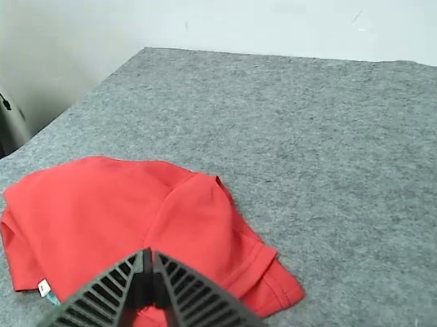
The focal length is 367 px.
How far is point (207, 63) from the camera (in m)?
0.524
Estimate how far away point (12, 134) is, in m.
1.081
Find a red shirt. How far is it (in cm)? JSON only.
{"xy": [127, 212], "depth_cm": 28.0}
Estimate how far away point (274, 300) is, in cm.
25.0
